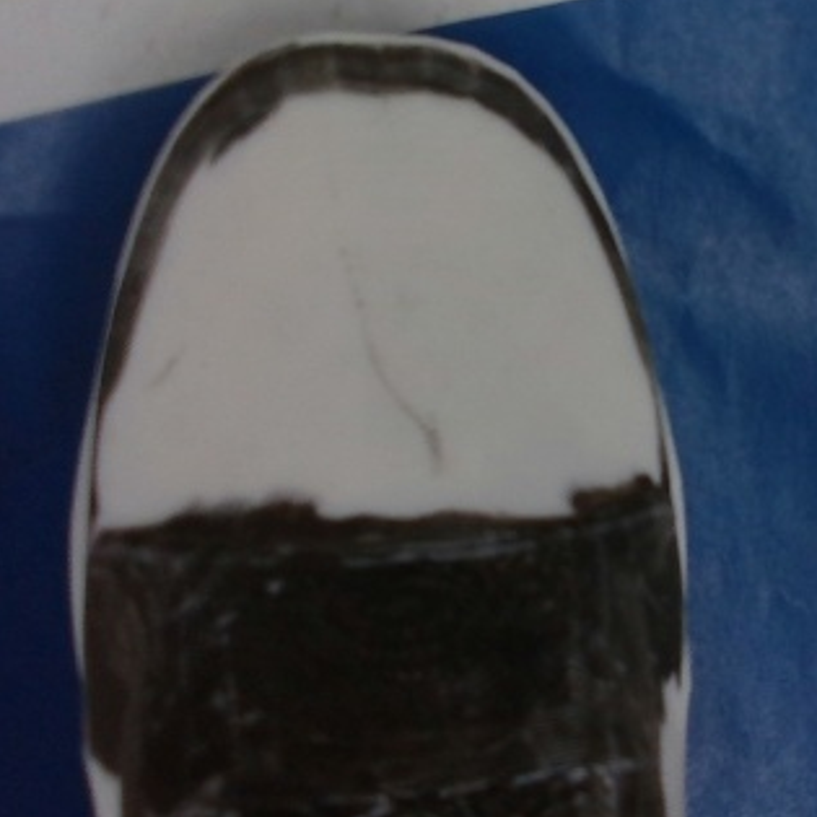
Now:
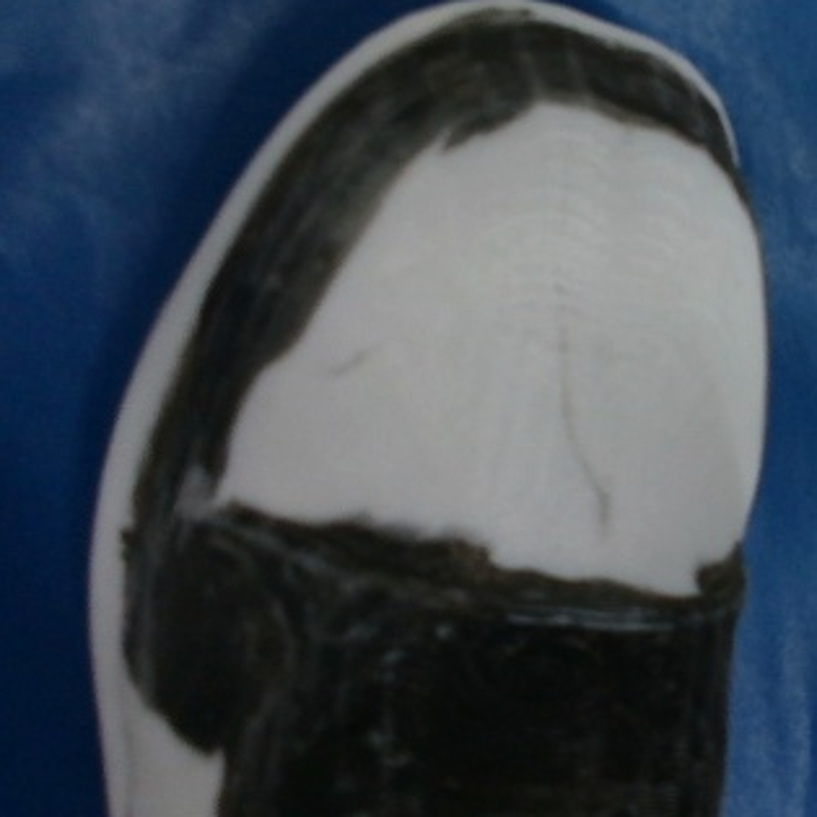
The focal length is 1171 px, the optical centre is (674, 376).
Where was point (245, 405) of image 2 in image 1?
moved
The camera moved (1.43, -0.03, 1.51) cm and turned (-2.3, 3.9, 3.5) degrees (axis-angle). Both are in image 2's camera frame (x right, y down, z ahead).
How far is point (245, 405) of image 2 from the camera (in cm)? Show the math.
Match in image 1: it moved, so can't triangulate
Depth by eye ≈ 9.5 cm
